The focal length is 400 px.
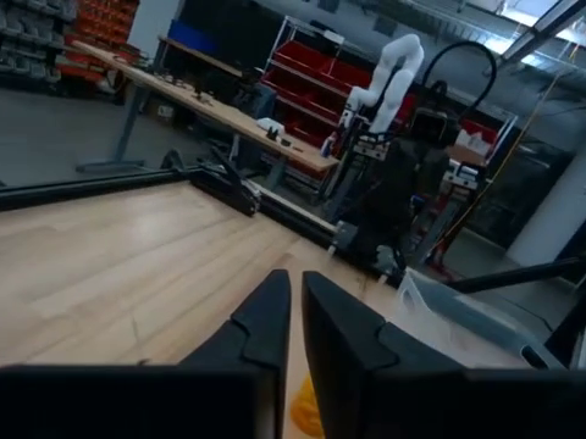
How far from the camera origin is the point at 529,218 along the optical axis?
461.4 centimetres

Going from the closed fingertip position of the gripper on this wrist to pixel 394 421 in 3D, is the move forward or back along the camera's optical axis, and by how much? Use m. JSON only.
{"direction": "back", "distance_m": 0.057}

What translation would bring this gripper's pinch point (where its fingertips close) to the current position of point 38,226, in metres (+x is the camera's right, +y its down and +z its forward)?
(-0.264, -0.013, 0.276)

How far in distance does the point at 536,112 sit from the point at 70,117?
4884mm

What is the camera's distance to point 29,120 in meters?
3.179

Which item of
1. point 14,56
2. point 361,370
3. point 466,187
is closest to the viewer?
point 361,370

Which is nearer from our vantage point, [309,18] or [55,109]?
[55,109]

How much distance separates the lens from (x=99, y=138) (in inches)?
140.06

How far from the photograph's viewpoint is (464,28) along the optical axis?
436.8 centimetres

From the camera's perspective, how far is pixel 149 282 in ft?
1.305

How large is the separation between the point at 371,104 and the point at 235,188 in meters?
1.880

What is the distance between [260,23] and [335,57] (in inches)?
38.04

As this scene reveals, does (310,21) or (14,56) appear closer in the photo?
(14,56)

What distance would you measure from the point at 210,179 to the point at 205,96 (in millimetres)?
2524

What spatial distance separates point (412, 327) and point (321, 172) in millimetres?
1859

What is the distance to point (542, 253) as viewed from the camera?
14.803 feet

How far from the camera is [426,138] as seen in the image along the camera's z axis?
0.579m

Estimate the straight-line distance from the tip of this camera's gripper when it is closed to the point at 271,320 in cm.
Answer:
3.7

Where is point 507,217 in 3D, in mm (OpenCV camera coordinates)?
(2421, -20, 4652)

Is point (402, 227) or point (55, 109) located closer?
point (402, 227)

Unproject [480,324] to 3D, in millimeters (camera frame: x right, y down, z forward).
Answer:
(308, 174, 671)

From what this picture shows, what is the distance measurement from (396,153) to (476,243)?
4.678 metres

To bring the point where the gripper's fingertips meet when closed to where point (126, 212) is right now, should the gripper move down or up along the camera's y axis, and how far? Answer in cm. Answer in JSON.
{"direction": "up", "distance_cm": 2.9}

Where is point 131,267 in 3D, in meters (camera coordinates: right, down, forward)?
(-0.171, 0.051, 0.404)

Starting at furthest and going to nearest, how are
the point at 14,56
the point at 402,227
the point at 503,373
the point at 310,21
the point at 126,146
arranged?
the point at 310,21, the point at 14,56, the point at 126,146, the point at 402,227, the point at 503,373

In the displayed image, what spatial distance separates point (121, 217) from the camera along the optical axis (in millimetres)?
501

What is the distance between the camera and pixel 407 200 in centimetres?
70.6
